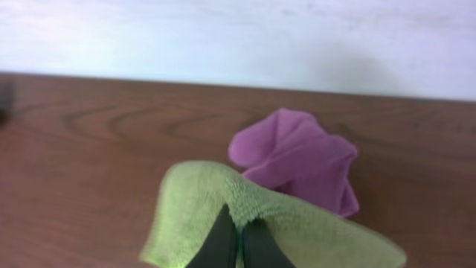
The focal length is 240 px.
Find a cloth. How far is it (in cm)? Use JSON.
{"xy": [296, 158], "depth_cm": 33.7}
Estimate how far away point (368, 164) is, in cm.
36.5
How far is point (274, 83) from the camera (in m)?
0.456
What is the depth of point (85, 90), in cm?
49.4
